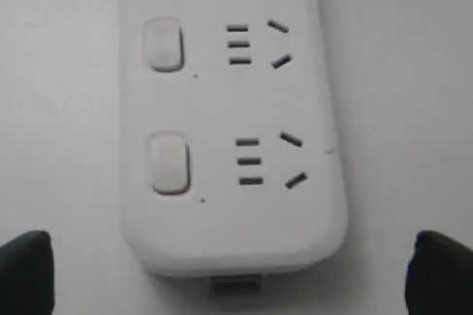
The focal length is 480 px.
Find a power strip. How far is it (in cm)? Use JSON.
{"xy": [233, 208], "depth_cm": 14.3}
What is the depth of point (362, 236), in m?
0.172
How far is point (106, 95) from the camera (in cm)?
18.4
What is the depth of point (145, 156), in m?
0.149
